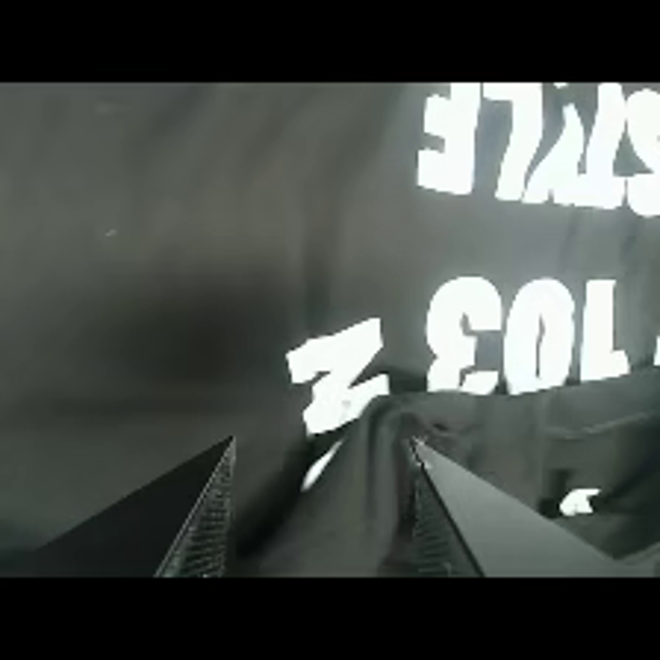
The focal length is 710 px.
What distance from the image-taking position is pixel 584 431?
1.430 ft

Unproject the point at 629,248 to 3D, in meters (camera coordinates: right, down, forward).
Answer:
(0.206, -0.060, 0.456)

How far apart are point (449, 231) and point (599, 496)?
0.195 metres

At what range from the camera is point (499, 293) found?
407mm

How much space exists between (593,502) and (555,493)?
3.2cm

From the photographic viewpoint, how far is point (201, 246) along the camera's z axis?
0.316 m

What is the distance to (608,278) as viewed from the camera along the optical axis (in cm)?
44.9

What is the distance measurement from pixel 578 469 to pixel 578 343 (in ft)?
0.256

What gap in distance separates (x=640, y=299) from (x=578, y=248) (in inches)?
2.58

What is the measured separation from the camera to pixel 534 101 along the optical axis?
40.4 centimetres

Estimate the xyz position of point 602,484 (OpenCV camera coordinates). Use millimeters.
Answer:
(183, 90, 441)

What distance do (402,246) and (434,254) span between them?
0.022 metres

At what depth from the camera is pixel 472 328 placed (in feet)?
1.309

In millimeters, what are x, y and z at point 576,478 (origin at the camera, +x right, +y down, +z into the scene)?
(164, 84, 433)

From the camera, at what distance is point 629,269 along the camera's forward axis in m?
0.458

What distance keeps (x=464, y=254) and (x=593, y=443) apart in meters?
0.151

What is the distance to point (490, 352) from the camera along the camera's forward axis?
406 mm

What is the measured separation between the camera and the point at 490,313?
40.5 cm
